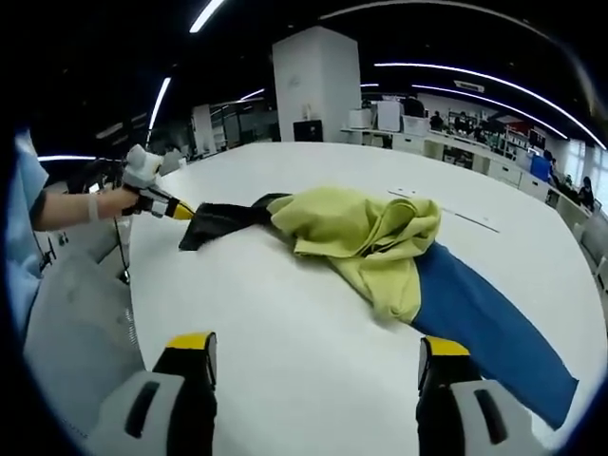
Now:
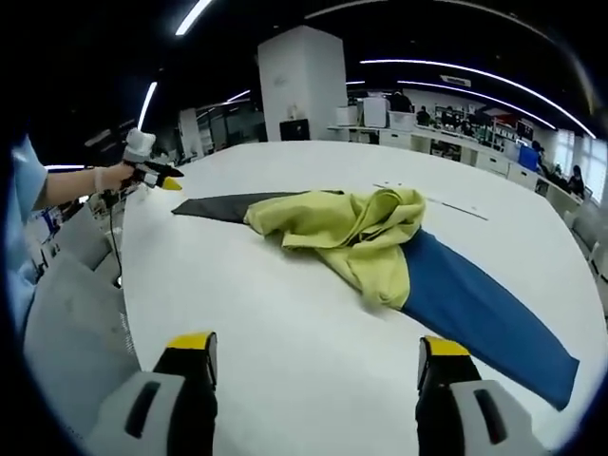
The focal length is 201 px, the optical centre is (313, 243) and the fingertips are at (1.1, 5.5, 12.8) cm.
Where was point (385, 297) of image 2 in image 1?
[396, 311]
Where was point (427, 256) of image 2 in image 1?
[439, 269]
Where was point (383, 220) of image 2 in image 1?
[397, 231]
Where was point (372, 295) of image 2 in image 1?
[384, 308]
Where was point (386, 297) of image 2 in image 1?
[397, 311]
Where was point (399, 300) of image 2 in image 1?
[410, 314]
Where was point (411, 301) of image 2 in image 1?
[422, 316]
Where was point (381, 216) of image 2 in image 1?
[395, 227]
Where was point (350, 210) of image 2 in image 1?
[364, 219]
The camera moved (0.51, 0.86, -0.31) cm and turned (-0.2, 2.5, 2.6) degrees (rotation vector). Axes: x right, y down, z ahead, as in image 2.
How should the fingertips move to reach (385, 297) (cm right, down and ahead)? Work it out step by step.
Match in image 1: (396, 311)
Lens distortion: small
Corrected for the turn = (396, 311) rotated by (0.2, -2.5, -2.6) degrees = (389, 305)
Disparity in y = 305 - 297 = 8 px, too small to triangulate
Depth ≈ 18.3 cm
Right of the camera ≈ 7.0 cm
Down from the camera ≈ 5.3 cm
From the fingertips = (right, down, depth) - fingertips = (7.0, 5.3, 18.3) - (1.1, 5.5, 12.8) = (5.9, -0.2, 5.5) cm
If I closed now, would that point be between the fingertips? no
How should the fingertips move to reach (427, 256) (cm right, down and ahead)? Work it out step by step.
Match in image 1: (439, 269)
Lens distortion: too large to triangulate
Depth ≈ 23.4 cm
Right of the camera ≈ 14.9 cm
Down from the camera ≈ 1.6 cm
From the fingertips = (right, down, depth) - fingertips = (14.9, 1.6, 23.4) - (1.1, 5.5, 12.8) = (13.8, -3.9, 10.6) cm
If I closed now, would that point be between the fingertips? no
